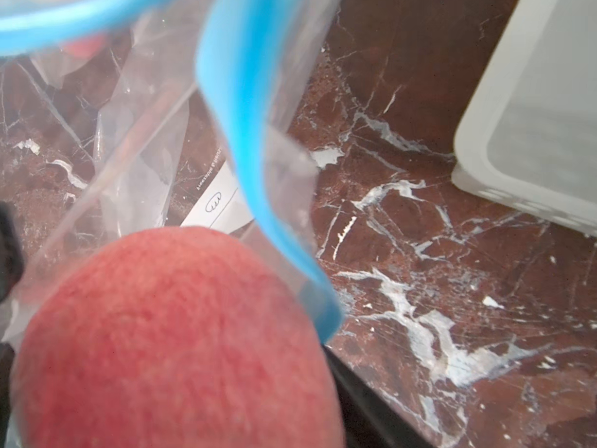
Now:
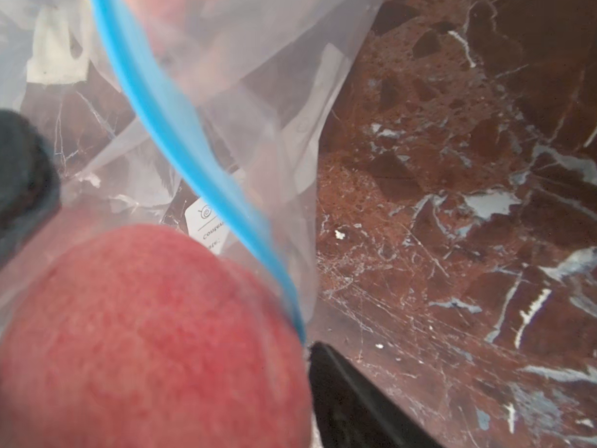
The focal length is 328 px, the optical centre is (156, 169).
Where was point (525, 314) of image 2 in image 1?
[340, 235]
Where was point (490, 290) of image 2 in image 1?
[321, 220]
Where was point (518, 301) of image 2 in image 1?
[337, 226]
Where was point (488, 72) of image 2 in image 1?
[331, 56]
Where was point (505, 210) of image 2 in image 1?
[334, 161]
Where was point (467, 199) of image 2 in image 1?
[312, 153]
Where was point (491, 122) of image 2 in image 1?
[331, 95]
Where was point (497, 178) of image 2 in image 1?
[331, 137]
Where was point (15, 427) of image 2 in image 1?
moved
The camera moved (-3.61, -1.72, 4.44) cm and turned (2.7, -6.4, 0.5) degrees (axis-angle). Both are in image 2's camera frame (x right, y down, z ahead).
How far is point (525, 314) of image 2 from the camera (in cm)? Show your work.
Match in image 1: (340, 235)
Lens distortion: small, but non-square pixels can throw off triangulation
Depth ≈ 17.0 cm
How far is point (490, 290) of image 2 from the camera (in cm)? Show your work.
Match in image 1: (321, 220)
Lens distortion: small, but non-square pixels can throw off triangulation
Depth ≈ 17.9 cm
